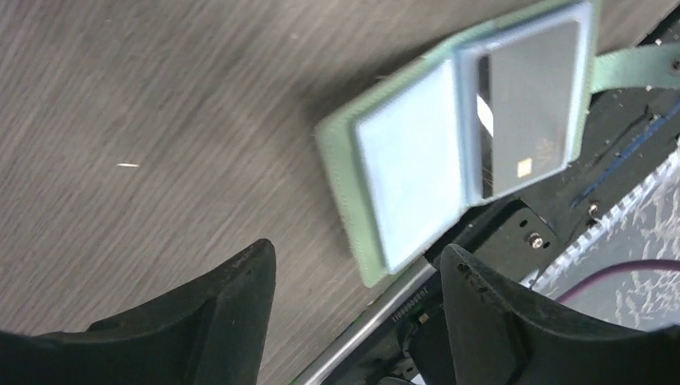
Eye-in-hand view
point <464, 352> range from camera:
11 cm.
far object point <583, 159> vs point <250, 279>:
Point <583, 159>.
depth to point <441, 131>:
19 cm.
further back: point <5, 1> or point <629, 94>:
Point <629, 94>.
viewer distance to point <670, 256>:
38 cm.
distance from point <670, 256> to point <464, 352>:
39 cm.
